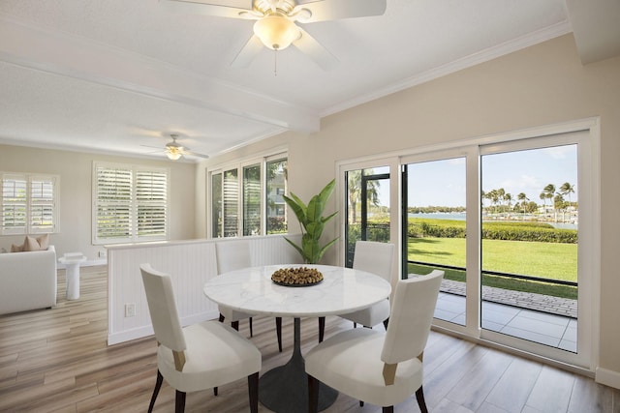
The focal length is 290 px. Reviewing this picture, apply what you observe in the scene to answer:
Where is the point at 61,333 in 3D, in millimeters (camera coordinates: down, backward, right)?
(1306, -2996, -2557)

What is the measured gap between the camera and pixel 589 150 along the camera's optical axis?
2193mm

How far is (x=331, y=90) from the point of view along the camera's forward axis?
343 centimetres

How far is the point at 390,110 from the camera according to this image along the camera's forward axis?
3.35 metres

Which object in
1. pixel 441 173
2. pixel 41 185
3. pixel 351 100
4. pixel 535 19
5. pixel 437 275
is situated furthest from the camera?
pixel 41 185

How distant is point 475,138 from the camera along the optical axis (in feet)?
8.87

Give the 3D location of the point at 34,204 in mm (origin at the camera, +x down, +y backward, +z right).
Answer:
(-39, -5855, -5544)

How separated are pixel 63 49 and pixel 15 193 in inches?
206

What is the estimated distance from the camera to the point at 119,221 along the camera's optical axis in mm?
6781

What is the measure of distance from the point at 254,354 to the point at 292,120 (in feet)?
9.80

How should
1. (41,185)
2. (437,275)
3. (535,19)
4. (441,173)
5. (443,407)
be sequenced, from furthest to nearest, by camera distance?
(41,185)
(441,173)
(535,19)
(443,407)
(437,275)

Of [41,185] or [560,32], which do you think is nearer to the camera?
[560,32]

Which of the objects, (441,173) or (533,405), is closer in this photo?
(533,405)

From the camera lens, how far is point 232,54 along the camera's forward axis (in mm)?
2621

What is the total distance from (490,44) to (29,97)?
4950 mm

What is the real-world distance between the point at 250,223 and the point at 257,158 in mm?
1316

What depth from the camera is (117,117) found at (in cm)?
421

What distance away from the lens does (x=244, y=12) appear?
1612 mm

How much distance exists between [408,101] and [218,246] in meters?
2.51

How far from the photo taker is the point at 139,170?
23.2ft

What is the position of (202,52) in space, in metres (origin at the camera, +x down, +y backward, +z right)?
(-1.37, -2.59, -0.95)

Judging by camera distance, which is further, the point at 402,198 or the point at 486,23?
the point at 402,198

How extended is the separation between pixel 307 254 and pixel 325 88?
2.04 m
